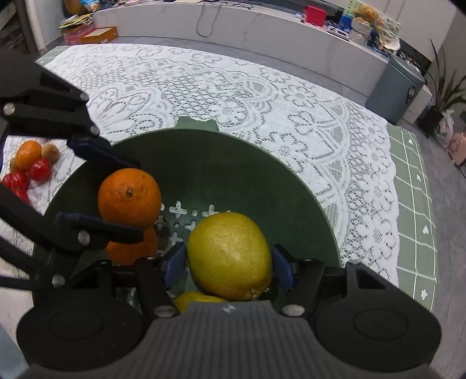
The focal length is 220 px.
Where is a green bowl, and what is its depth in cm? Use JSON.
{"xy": [204, 170], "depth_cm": 17.5}
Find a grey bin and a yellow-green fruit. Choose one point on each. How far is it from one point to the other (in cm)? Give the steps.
Grey bin: at (400, 82), depth ≈ 77.3 cm
Yellow-green fruit: at (229, 253), depth ≈ 11.6 cm
Difference across the image ≈ 111.8 cm
Depth difference = 77.3 − 11.6 = 65.7 cm
Distance = √(difference across the image² + depth difference²) = √(111.8² + 65.7²) = 129.7 cm
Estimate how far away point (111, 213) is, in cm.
12.3
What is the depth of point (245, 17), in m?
1.029
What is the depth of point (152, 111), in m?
0.279
